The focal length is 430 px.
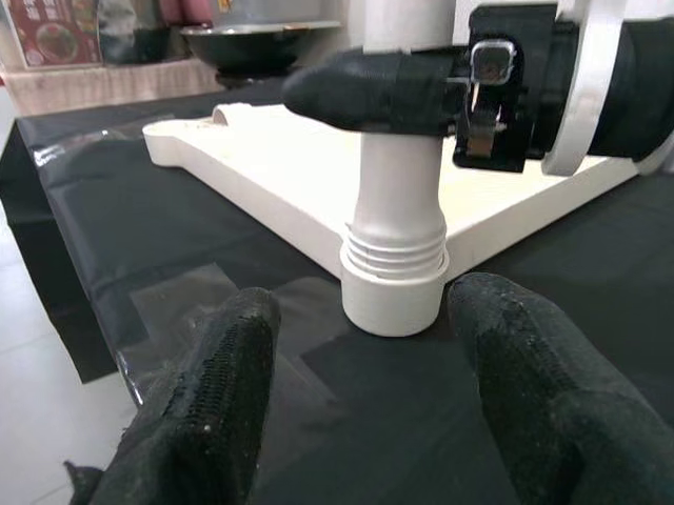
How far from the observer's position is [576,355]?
66 mm

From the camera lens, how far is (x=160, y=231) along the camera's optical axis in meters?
0.313

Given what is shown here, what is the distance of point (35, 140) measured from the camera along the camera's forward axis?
0.495m

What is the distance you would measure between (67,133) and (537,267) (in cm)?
52.9

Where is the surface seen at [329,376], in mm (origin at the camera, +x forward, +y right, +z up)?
(197, -5, -55)

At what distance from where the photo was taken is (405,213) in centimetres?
18.5

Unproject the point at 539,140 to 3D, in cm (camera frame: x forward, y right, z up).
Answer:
(14.6, 6.8, 3.9)

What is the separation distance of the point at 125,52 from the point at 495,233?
1088 millimetres

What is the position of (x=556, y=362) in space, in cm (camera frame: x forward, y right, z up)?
(6.6, 3.3, -1.6)

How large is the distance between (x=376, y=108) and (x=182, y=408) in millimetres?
126

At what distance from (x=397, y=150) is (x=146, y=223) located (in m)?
0.230

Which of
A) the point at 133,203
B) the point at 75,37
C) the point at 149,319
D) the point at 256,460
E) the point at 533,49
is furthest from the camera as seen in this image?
the point at 75,37

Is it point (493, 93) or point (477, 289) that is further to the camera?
point (493, 93)

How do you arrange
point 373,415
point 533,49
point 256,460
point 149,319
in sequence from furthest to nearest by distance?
point 149,319, point 373,415, point 533,49, point 256,460

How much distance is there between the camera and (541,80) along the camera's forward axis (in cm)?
13.5

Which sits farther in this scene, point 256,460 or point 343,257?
point 343,257

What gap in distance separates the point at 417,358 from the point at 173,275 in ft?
0.519

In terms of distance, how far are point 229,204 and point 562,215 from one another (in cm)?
25.7

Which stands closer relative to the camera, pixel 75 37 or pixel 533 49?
pixel 533 49

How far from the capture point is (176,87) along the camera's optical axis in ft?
3.625

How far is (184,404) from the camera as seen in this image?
0.207 feet

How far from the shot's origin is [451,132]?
0.158m

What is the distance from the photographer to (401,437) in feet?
0.553
